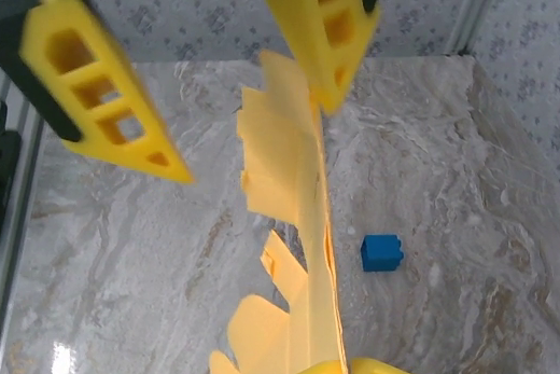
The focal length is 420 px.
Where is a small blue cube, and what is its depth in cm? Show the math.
Pixel: (380, 249)
Edge pixels: (361, 252), (402, 252)
Size in pixels = 402 − 361 = 41 px
Physical size ≈ 4.7 cm
Distance from the camera = focal length × physical size ÷ size in pixels = 420 × 4.7 ÷ 41 = 48.1 cm
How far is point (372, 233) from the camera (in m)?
0.53
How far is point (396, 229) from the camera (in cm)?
54.0
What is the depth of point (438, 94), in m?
0.72
